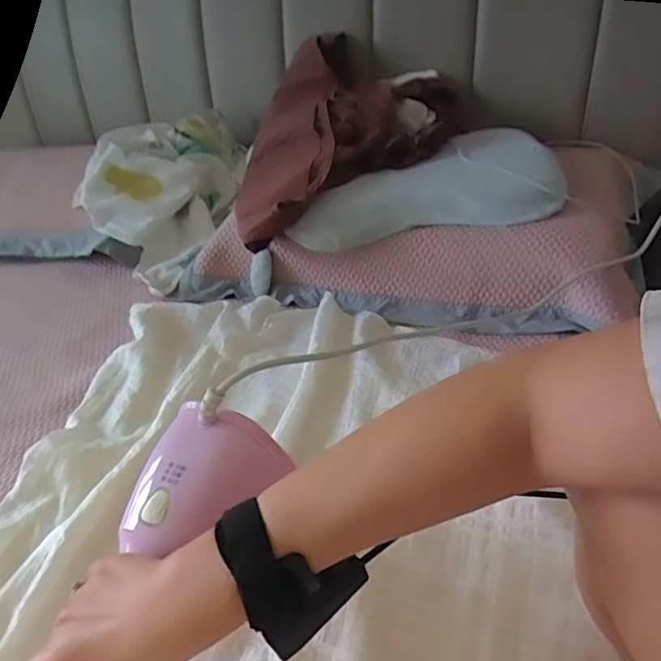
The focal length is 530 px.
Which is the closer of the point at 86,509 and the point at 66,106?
the point at 86,509

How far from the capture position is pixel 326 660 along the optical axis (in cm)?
39.2

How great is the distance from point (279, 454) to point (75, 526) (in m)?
0.22

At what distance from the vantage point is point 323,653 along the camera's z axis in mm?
397

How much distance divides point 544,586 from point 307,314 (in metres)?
0.43

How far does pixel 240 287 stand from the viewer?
787mm

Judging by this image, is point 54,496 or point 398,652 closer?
point 398,652

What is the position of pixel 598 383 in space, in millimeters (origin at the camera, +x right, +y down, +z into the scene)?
(127, 25, 252)

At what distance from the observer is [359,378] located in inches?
23.74

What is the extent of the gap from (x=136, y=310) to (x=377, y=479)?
0.55 metres

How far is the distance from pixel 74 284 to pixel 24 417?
282 mm

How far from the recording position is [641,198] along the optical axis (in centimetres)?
74.6

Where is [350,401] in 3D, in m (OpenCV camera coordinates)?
(0.022, 0.079, 0.592)

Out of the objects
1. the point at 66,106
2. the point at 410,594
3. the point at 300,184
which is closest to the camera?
the point at 410,594

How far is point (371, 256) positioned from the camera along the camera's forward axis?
2.331ft

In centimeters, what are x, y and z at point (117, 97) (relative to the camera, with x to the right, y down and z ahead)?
(-45.1, -49.2, 112.2)

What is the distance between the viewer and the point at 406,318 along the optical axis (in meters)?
0.71

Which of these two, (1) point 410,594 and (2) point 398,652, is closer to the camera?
(2) point 398,652

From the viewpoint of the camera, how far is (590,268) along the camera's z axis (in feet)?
1.95

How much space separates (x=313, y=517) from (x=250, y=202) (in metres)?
0.56

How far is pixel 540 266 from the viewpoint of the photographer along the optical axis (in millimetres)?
627

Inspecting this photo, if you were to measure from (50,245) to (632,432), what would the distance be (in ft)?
3.06

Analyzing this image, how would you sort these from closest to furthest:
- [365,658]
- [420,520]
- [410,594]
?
1. [420,520]
2. [365,658]
3. [410,594]
